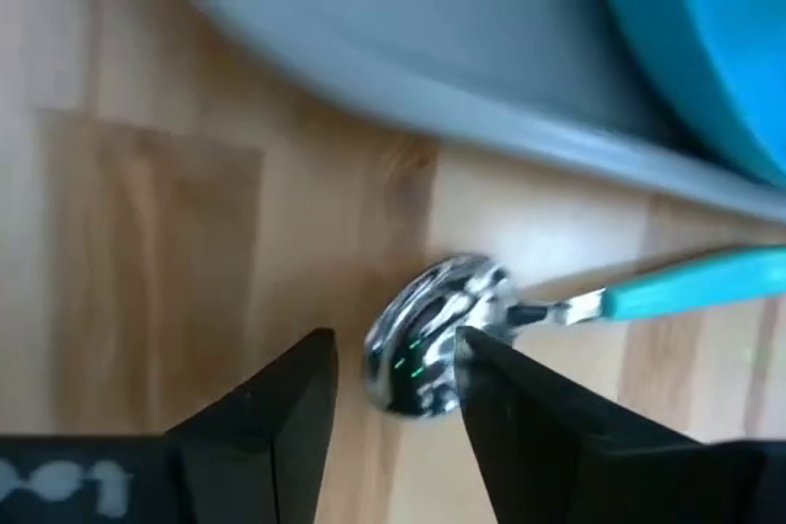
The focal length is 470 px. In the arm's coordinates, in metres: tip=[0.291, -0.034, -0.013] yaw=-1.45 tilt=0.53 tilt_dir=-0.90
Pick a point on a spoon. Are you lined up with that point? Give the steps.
Spoon: pixel (444, 334)
Spot straight below the gripper: (396, 349)
Offset right in the image ~ 0.007 m
Offset up in the image ~ 0.004 m
Image right, in the arm's axes = (cos(yaw), sin(yaw)) = (cos(-1.45), sin(-1.45)) = (0.121, -0.993)
Image up, in the arm's axes = (-sin(yaw), cos(yaw)) = (0.993, 0.121)
Move = offset right * image right + offset up * image up = 0.007 * (0.121, -0.993) + 0.004 * (0.993, 0.121) = (0.005, -0.006) m
New position = tip + move = (0.291, -0.034) + (0.005, -0.006) = (0.296, -0.040) m
Distance to move = sqrt(0.005**2 + (-0.006)**2) = 0.008 m
Lined up (within 0.02 m)? 0.008 < 0.02, so yes
